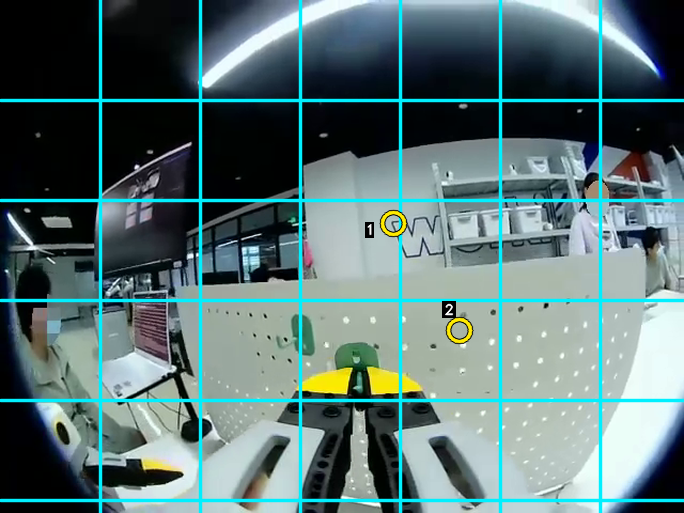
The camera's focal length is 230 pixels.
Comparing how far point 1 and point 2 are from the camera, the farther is point 1.
